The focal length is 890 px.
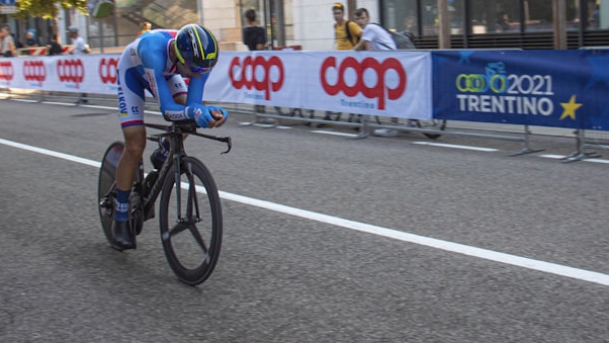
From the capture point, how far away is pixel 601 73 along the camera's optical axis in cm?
990

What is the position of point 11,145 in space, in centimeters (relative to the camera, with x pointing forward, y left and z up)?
(1348, 429, 40)

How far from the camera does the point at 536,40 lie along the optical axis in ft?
68.8

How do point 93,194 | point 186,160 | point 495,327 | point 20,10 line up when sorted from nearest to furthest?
point 495,327, point 186,160, point 93,194, point 20,10

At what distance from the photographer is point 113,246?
6606 mm

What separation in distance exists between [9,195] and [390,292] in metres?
5.20

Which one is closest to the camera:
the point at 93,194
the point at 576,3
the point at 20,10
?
the point at 93,194

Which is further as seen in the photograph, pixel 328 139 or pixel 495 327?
pixel 328 139

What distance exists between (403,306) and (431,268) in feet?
2.56

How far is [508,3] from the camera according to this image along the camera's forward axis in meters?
21.7

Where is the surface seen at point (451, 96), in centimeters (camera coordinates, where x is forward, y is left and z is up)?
(1178, -196, 100)

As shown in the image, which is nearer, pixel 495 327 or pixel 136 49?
pixel 495 327

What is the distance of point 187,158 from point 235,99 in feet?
34.9

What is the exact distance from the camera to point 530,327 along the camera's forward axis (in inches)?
179

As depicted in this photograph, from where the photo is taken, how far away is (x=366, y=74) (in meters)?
13.1

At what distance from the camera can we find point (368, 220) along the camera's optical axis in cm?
726

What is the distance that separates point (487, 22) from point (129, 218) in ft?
57.5

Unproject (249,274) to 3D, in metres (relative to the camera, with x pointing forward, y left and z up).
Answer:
(5.83, 0.35, -0.66)

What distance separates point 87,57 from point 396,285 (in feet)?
58.6

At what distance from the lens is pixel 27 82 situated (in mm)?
25713

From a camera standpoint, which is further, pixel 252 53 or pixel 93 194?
pixel 252 53

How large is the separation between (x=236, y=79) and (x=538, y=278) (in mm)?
11318

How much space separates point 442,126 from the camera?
40.9ft
